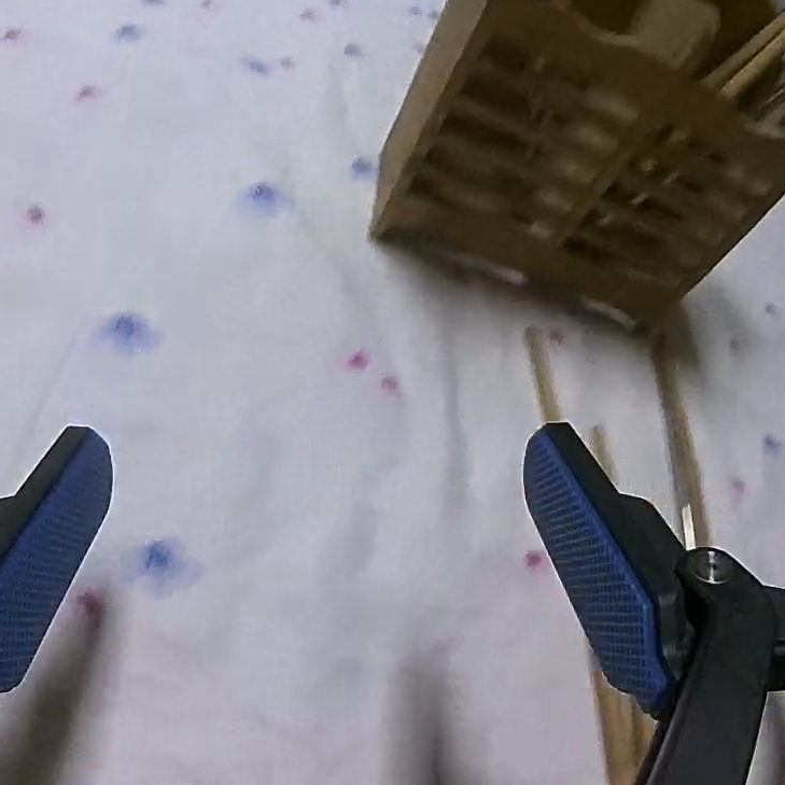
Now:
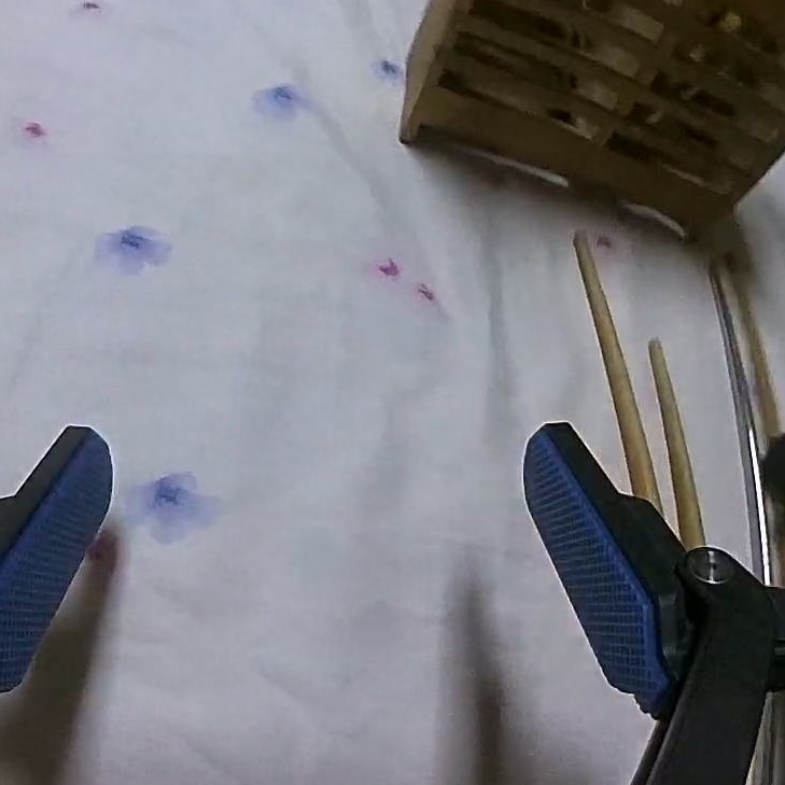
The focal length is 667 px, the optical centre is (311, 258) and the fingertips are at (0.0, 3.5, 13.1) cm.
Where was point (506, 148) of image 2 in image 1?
[469, 246]
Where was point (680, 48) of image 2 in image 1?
[632, 161]
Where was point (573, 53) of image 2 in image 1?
[533, 163]
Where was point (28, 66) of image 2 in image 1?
[29, 146]
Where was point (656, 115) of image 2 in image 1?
[608, 219]
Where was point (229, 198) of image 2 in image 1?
[215, 289]
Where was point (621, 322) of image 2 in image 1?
[568, 409]
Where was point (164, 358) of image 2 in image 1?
[154, 434]
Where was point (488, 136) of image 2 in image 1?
[452, 236]
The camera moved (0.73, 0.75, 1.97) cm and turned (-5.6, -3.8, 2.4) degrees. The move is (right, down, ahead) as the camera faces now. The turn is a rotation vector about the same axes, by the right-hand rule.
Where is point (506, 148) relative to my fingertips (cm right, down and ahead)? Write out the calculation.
In image 1: (469, 246)
Lens distortion: too large to triangulate
Depth ≈ 23.2 cm
Right of the camera ≈ 7.1 cm
Down from the camera ≈ -4.0 cm
From the fingertips = (right, down, depth) - fingertips = (7.1, -4.0, 23.2) - (0.0, 3.5, 13.1) = (7.1, -7.5, 10.1) cm
Between the fingers? no
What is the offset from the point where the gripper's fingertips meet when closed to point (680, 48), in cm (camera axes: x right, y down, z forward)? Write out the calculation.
In image 1: (632, 161)
Lens distortion: too large to triangulate
Depth ≈ 18.5 cm
Right of the camera ≈ 12.0 cm
Down from the camera ≈ -6.8 cm
From the fingertips = (right, down, depth) - fingertips = (12.0, -6.8, 18.5) - (0.0, 3.5, 13.1) = (12.0, -10.3, 5.4) cm
Between the fingers? no
